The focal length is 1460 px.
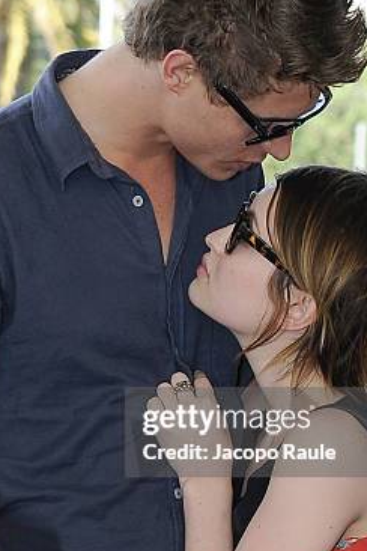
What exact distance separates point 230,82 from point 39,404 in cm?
60

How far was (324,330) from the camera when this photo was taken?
2350 millimetres

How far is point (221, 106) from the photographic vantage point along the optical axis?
2.36 metres

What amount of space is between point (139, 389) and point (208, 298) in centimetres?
18

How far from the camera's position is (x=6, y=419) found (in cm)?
232

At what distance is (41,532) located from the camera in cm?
235

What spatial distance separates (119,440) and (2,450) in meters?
0.19

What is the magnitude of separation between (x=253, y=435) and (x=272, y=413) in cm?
8

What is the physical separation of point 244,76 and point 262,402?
54cm

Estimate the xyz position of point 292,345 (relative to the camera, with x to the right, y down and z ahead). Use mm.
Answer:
(177, 114, 2379)

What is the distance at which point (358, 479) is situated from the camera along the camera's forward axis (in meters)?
2.23

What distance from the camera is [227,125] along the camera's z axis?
237 centimetres

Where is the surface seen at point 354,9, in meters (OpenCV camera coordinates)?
(0.28, -0.43, 2.39)

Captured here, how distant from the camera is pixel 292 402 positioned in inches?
92.3

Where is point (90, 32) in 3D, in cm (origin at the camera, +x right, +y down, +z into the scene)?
(-189, -496, 2987)

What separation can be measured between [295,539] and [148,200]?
61 centimetres

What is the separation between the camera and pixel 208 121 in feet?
7.78

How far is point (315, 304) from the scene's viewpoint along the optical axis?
2338 millimetres
